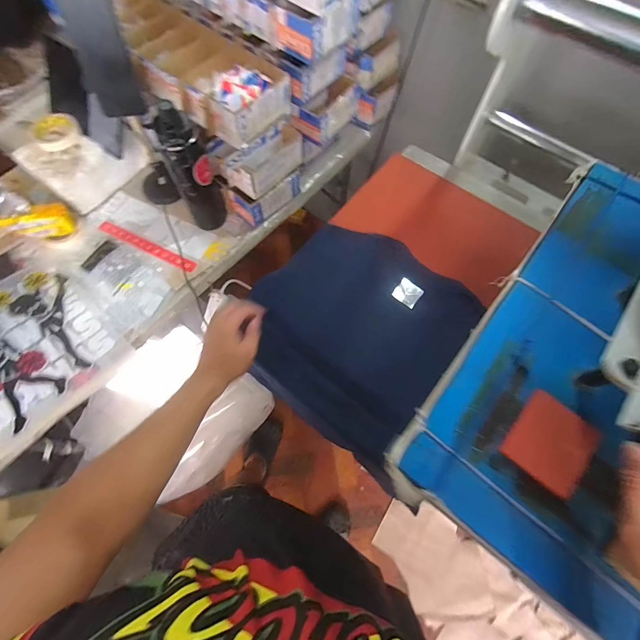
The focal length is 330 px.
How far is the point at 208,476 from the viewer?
111.6 cm

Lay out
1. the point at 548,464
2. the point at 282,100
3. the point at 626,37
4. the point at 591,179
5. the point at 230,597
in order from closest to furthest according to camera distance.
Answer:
the point at 230,597, the point at 548,464, the point at 626,37, the point at 591,179, the point at 282,100

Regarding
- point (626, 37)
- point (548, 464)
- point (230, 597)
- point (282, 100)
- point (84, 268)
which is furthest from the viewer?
point (84, 268)

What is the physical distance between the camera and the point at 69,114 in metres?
0.77

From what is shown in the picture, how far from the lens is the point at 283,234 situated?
176.1 cm

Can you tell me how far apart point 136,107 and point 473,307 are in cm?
72.4

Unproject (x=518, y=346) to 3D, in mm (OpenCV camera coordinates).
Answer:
(255, 33, 428)

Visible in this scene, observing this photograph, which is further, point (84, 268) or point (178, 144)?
point (84, 268)

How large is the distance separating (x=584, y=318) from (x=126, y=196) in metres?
0.98

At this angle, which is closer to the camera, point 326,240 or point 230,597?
point 230,597

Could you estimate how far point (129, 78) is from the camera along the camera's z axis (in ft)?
1.90

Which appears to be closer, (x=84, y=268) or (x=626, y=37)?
(x=626, y=37)

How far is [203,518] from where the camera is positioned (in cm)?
50.5

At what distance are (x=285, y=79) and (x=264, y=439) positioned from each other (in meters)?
1.16

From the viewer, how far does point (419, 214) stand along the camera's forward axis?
649mm

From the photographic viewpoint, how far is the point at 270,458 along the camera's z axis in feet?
4.23

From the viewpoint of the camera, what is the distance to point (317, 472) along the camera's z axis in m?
1.31

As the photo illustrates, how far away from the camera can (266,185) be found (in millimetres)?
727

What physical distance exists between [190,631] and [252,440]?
1.17 metres

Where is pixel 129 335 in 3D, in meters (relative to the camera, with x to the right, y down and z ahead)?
(-0.398, 0.032, 0.695)

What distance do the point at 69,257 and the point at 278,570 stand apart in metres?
0.84

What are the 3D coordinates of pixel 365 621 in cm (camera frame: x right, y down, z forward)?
(3.9, 25.7, 28.4)

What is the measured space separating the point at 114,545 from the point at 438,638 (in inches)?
51.54
